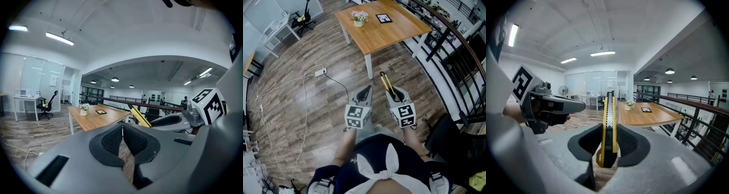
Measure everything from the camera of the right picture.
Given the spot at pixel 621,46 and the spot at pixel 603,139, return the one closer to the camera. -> The spot at pixel 603,139.
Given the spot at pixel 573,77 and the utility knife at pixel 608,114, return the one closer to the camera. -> The utility knife at pixel 608,114.
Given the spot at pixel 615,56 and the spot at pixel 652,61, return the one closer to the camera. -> The spot at pixel 652,61.
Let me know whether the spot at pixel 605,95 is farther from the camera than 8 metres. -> No.
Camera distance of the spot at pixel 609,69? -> About 3.62 metres.
